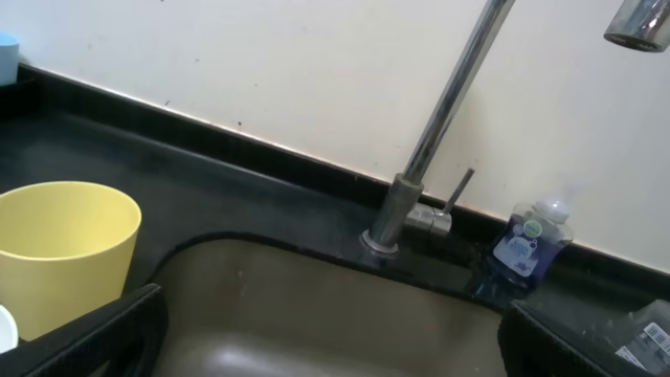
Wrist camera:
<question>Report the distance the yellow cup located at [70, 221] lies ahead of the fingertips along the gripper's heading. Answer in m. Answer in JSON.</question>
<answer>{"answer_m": 0.131}</answer>
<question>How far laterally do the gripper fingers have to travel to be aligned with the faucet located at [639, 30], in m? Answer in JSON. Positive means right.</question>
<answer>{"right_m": 0.191}</answer>
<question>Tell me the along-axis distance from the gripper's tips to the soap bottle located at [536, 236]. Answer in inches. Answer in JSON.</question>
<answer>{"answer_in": 11.5}</answer>
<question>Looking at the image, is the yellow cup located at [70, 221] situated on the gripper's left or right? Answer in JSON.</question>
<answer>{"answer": "left"}</answer>
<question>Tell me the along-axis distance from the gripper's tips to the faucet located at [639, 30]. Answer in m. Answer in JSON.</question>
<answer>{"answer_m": 0.174}</answer>
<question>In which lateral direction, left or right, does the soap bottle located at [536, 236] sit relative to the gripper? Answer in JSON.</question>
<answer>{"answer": "right"}</answer>
